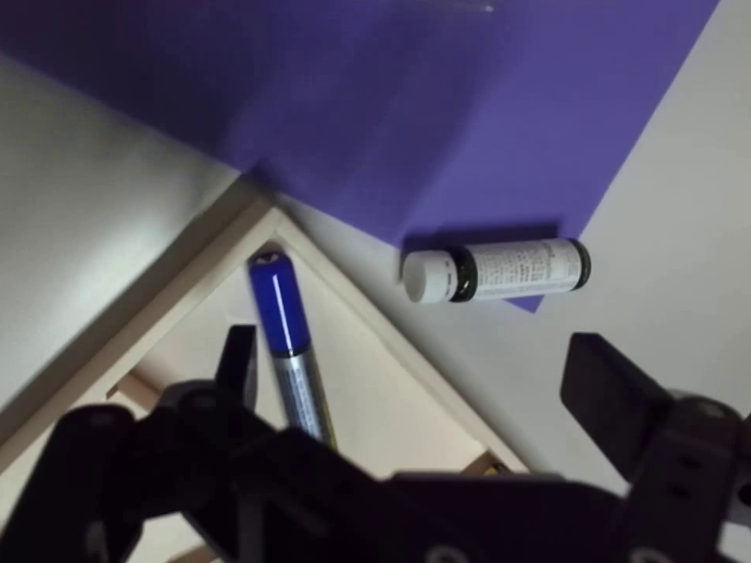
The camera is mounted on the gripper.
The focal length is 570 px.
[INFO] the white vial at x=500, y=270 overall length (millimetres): 81
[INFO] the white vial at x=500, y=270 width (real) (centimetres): 2.4
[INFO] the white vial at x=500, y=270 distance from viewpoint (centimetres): 23.2
